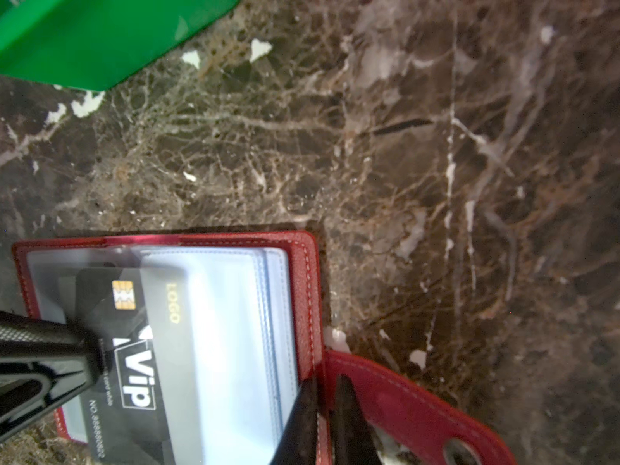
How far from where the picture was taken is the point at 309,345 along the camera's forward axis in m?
0.09

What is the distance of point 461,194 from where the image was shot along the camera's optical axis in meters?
0.07

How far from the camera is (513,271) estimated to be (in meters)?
0.07

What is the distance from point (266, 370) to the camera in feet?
0.30

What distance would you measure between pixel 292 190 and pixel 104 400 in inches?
4.85

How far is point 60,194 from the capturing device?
13.5 centimetres

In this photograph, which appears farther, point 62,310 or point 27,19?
point 62,310

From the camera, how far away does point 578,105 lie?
6.4 cm

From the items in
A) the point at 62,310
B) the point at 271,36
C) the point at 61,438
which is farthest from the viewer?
the point at 61,438

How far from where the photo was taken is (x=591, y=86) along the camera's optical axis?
63 mm

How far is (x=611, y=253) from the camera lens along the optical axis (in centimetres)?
6.4

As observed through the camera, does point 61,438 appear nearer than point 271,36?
No

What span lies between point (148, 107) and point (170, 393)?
109 millimetres

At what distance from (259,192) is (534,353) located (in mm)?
100

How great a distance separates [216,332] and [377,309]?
0.06 metres

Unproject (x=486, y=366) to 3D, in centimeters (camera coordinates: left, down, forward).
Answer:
(-5.6, 3.9, 7.8)

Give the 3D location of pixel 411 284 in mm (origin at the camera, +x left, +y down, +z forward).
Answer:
(-33, 16, 83)

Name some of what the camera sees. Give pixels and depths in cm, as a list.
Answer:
- translucent pocket [171, 306]: 10.0 cm
- black VIP card [135, 362]: 11.0 cm
